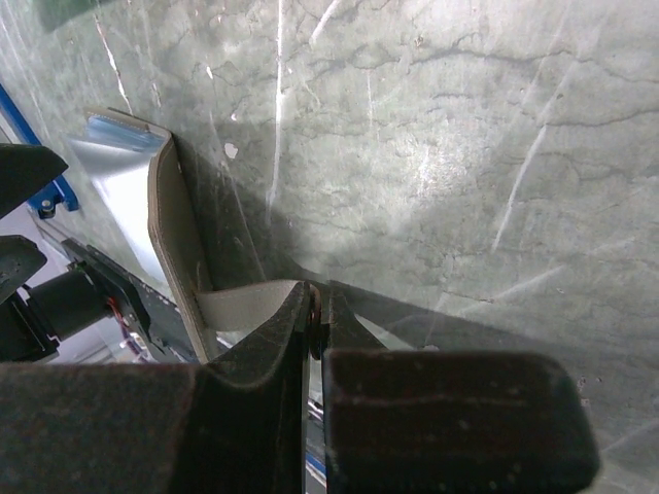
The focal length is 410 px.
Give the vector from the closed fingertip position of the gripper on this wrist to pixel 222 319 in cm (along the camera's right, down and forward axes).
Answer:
(-5.0, 1.8, 3.9)

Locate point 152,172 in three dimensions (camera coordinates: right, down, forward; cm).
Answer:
(-7.6, -3.0, 16.6)

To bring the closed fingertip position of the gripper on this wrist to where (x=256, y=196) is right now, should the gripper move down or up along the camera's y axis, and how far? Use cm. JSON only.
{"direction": "up", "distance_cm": 3.6}

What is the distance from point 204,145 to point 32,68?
217mm

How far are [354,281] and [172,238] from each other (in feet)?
0.27

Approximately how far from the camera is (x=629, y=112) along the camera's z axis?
0.07 m

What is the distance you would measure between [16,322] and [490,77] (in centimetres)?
45.2

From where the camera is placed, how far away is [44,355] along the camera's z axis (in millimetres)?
387

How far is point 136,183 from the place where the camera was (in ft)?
0.64

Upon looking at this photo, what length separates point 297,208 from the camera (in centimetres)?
14.5

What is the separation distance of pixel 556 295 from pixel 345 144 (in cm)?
6.7

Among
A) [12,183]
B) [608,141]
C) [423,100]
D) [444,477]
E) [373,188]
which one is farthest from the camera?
[12,183]

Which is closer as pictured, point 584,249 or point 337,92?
point 584,249

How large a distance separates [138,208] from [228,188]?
0.07m

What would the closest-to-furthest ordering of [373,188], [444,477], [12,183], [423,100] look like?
[444,477], [423,100], [373,188], [12,183]

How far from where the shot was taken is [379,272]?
0.13 metres

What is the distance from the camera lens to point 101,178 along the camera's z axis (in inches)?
8.32

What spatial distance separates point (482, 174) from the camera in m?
0.09

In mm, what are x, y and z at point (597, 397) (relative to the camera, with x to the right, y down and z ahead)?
(63, 37, 97)

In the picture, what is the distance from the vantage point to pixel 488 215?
95mm

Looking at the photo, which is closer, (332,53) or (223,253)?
(332,53)

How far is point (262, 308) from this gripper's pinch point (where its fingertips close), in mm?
42

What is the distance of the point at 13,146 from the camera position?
18.8 cm

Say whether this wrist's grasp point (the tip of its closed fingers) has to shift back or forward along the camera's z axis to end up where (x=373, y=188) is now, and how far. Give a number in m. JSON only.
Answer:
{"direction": "back", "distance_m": 0.033}

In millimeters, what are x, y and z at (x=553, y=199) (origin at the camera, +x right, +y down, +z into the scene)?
(45, -9, 83)

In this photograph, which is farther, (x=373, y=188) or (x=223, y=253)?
(x=223, y=253)

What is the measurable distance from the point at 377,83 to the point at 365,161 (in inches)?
0.85
